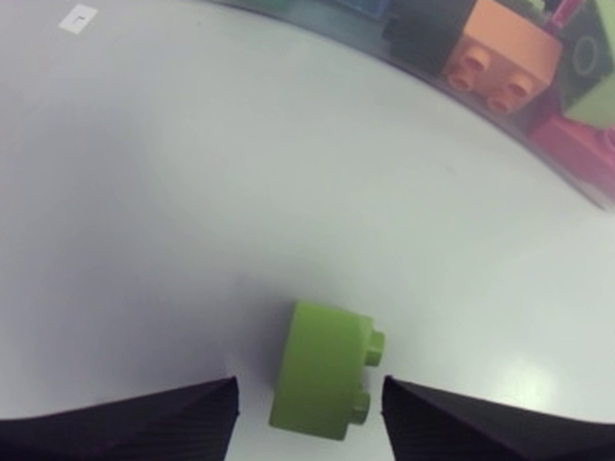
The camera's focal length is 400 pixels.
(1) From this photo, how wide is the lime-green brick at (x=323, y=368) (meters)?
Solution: 0.021 meters
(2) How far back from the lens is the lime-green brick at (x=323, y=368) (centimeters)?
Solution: 9.4 centimeters
